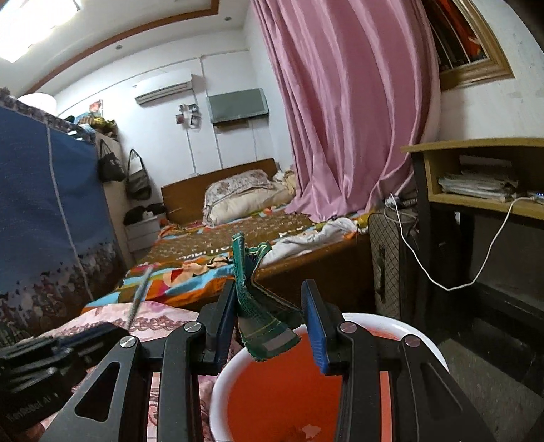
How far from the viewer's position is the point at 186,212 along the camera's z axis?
244.8 centimetres

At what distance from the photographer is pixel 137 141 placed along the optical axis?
228.1 centimetres

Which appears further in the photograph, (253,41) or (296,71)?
(253,41)

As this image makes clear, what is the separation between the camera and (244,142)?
263.5 centimetres

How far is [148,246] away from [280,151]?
6.083ft

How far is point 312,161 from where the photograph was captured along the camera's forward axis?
4.666ft

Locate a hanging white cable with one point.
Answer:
(457, 287)

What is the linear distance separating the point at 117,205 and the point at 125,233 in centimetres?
32.2

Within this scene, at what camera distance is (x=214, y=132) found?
8.286ft

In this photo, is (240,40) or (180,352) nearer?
(180,352)

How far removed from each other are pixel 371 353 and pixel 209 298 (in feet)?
2.219

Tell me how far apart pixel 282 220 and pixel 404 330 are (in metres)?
1.293

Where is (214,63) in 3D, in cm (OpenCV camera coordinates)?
(-76.2, -217.8, 237.6)

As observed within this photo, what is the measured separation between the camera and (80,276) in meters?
0.958

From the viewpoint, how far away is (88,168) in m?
1.329

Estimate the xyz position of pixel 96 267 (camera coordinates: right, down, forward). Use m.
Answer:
(-1.269, 0.322, 1.197)

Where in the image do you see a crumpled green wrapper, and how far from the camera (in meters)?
[257,312], 0.098 meters

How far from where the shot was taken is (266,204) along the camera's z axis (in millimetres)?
2114

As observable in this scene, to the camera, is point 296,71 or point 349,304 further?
point 296,71
